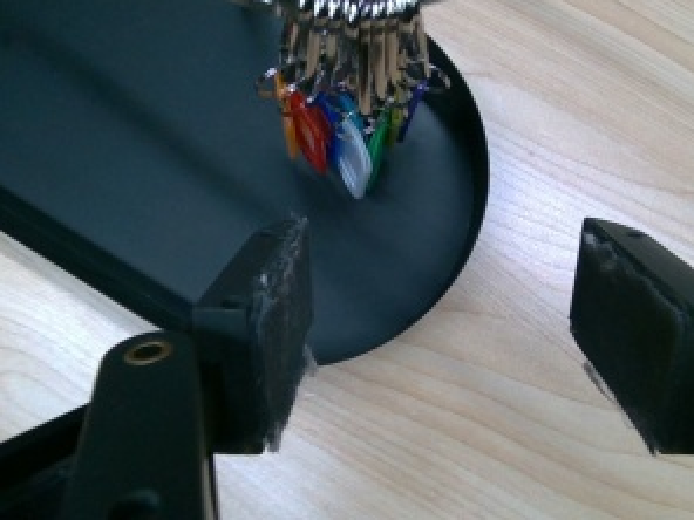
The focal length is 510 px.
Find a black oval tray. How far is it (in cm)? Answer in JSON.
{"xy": [94, 130], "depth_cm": 22.6}
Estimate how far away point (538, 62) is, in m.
0.244
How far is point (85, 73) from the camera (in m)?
0.230
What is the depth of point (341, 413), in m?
0.209
